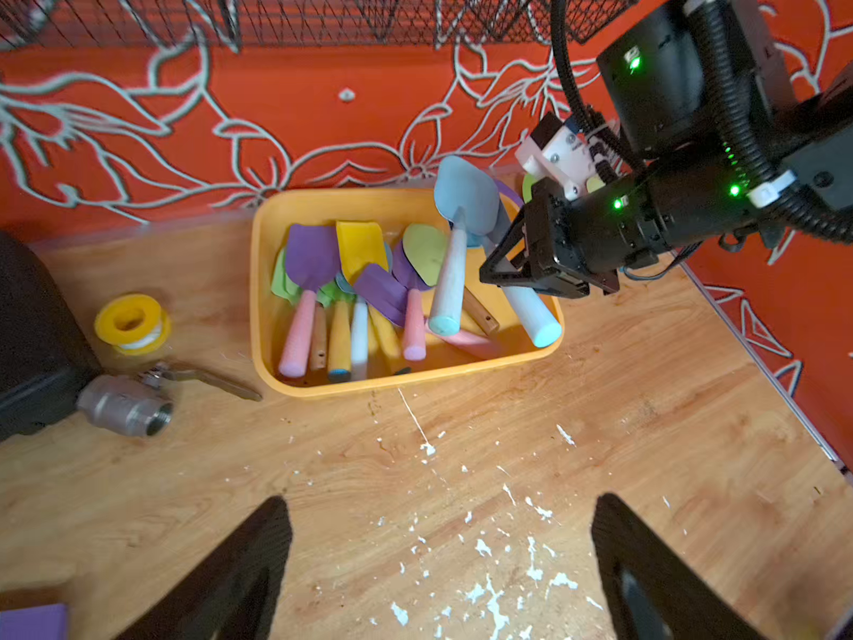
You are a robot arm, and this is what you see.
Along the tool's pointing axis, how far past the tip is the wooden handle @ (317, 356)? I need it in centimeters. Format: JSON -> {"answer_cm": 26}
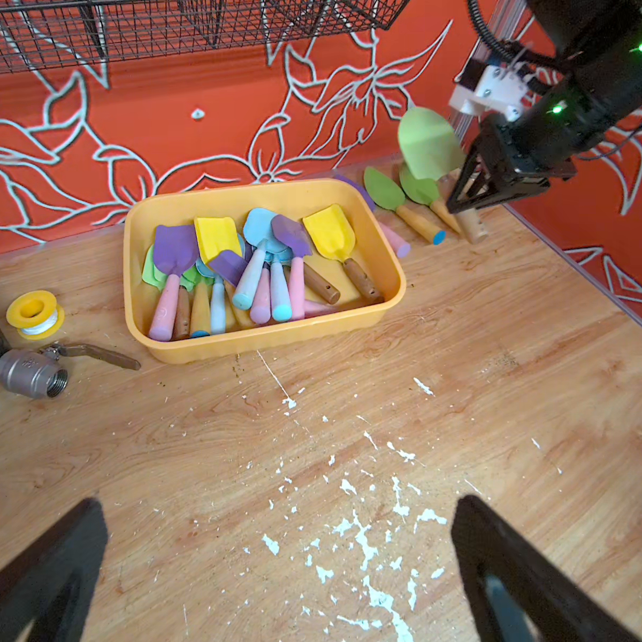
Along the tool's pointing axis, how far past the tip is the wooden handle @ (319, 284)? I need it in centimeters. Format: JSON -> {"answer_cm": 41}
